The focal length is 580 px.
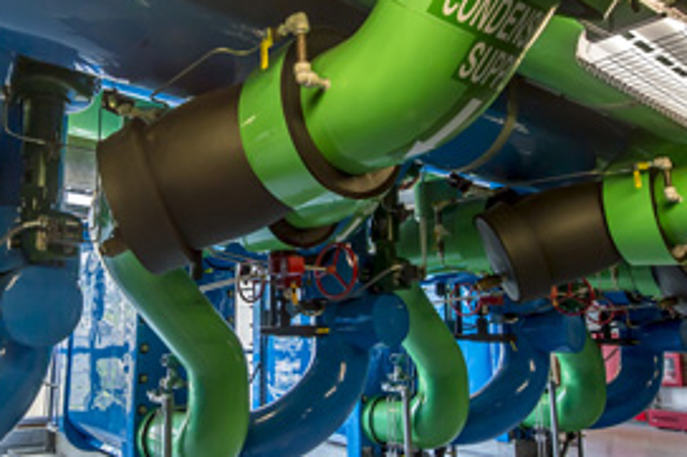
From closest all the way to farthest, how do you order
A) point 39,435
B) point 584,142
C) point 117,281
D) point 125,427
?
1. point 117,281
2. point 584,142
3. point 125,427
4. point 39,435

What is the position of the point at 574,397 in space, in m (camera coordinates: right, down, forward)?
(1.90, 1.50, 5.83)

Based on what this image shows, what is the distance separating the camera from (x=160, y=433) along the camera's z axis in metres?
3.06

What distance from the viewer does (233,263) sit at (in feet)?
12.9

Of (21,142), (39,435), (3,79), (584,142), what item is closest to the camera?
(3,79)

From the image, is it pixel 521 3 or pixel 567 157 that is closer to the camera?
pixel 521 3

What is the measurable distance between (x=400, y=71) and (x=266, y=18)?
0.62m

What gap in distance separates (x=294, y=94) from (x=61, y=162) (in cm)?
110

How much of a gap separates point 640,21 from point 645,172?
113cm

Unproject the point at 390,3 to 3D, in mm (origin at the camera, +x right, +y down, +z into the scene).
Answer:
(65, -399, 1085)

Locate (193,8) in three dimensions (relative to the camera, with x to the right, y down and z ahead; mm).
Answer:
(-379, -543, 1385)

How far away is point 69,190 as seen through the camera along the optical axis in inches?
142

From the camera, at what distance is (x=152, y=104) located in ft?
8.17

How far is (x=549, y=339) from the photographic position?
15.5ft

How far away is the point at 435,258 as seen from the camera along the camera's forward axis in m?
3.94

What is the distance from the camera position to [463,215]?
12.3ft

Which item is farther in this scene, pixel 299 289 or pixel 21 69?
pixel 299 289

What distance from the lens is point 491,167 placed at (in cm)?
289

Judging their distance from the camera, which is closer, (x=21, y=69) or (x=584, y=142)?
(x=21, y=69)

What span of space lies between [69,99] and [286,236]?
0.92m

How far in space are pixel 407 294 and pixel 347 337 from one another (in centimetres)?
55

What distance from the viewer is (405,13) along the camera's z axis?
106 centimetres

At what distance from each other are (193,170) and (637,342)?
6.03m
